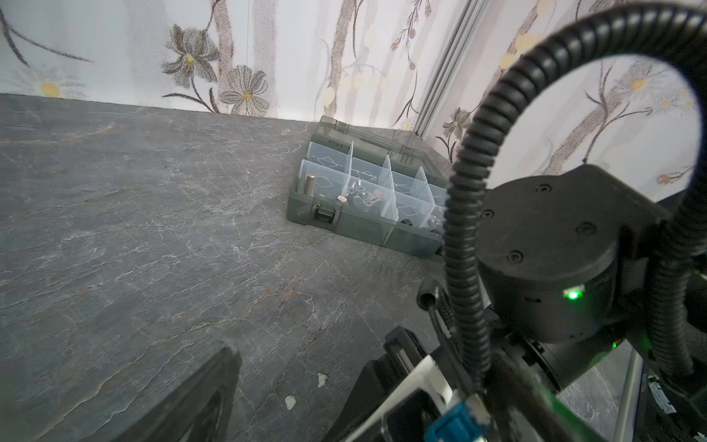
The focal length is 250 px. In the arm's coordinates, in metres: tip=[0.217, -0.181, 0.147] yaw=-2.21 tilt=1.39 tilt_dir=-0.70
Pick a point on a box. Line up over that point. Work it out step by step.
Box: at (363, 225)
Spot straight below the gripper: (360, 357)
Error right in the picture ≈ 0.045 m
Error up in the picture ≈ 0.215 m
Picture right, in the arm's axes = (cos(yaw), sin(yaw)) = (cos(-2.21), sin(-2.21)) = (-0.597, -0.803)
Picture up, in the arm's axes = (-sin(yaw), cos(yaw)) = (0.803, -0.597)
Move = error right × picture right + error up × picture up = 0.045 × (-0.597, -0.803) + 0.215 × (0.803, -0.597) = (0.146, -0.164) m
Goal = tip + move = (0.217, -0.181) + (0.146, -0.164) = (0.363, -0.345) m
Length of the move = √(0.146² + (-0.164)²) = 0.220 m
Lined up before moving (within 0.02 m)? 0.220 ≥ 0.02, so no
